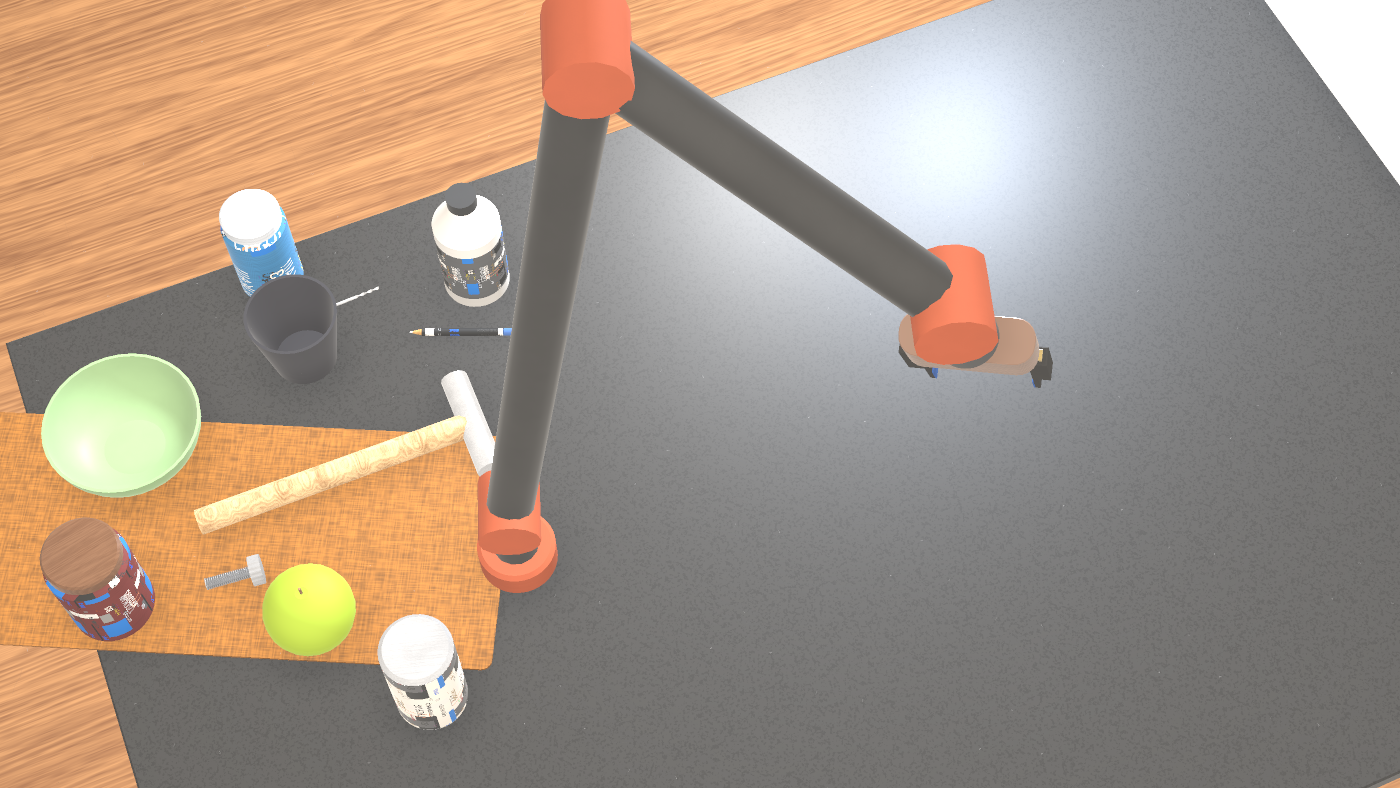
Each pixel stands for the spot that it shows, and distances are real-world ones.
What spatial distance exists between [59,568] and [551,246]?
25.42 inches

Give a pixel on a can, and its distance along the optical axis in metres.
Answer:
(423, 671), 1.684 metres

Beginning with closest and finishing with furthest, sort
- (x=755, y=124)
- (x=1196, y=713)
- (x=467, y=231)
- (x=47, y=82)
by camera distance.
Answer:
(x=1196, y=713) < (x=467, y=231) < (x=755, y=124) < (x=47, y=82)

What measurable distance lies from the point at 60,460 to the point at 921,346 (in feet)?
3.138

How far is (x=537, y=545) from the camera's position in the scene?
177.1 centimetres

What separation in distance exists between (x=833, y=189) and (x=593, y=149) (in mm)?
158

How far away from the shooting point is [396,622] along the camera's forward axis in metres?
1.707

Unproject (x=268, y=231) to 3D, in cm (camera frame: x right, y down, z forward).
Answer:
(-42.0, -15.8, 190.9)

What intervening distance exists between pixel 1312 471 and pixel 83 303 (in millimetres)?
1693

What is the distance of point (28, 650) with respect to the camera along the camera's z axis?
2.495m

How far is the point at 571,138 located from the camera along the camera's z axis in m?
1.255

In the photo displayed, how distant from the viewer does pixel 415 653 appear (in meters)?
1.692

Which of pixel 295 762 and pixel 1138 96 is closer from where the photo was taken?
pixel 295 762

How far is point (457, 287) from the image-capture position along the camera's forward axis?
6.498ft

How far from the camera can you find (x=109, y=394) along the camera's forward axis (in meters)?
1.934

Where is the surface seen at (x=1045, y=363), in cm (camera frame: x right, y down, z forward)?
(26.1, -2.3, 147.9)

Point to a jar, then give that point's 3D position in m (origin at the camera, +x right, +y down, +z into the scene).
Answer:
(258, 238), at (-0.430, -0.151, 1.908)

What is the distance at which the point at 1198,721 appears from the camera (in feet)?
5.867

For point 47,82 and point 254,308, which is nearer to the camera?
point 254,308
